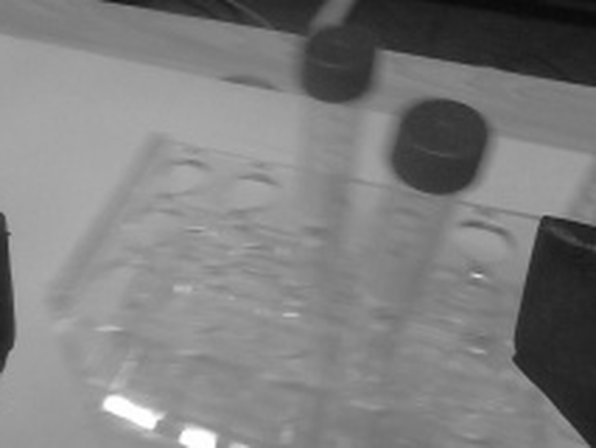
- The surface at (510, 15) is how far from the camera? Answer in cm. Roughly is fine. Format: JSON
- {"estimate_cm": 169}
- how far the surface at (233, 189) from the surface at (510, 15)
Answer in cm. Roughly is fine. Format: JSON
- {"estimate_cm": 168}
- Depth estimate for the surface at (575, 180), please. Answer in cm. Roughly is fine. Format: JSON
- {"estimate_cm": 32}
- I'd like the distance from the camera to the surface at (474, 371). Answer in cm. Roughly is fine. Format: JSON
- {"estimate_cm": 16}
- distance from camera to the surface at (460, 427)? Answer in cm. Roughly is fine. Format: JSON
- {"estimate_cm": 15}
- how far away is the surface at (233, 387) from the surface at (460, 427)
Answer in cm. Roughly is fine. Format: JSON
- {"estimate_cm": 8}
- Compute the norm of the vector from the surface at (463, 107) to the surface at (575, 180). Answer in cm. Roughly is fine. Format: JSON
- {"estimate_cm": 20}
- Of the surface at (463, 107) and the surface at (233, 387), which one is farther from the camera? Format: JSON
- {"estimate": "surface at (233, 387)"}
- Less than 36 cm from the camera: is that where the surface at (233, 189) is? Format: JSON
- {"estimate": true}
